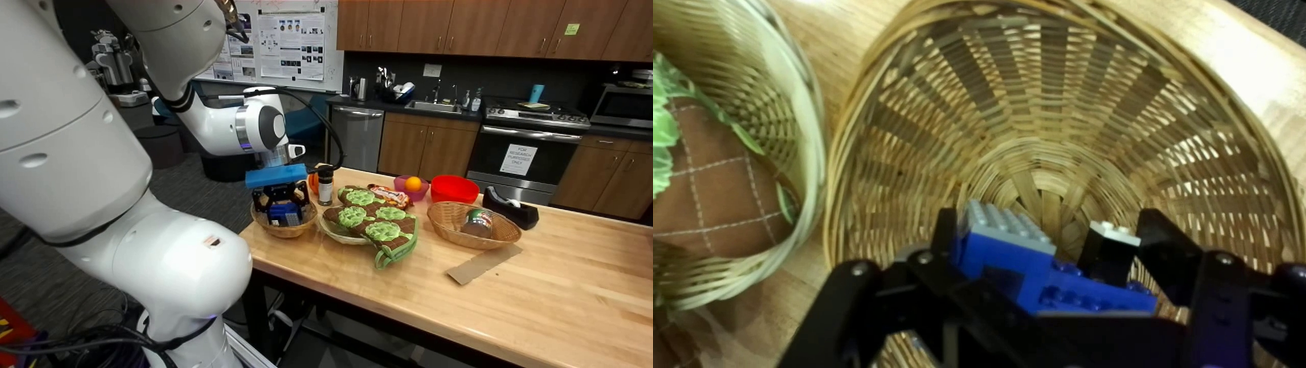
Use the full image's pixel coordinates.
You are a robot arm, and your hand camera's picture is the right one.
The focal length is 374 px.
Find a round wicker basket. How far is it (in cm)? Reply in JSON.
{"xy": [1061, 77], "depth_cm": 14.7}
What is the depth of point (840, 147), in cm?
14.0
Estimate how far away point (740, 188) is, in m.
0.15
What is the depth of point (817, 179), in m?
0.16
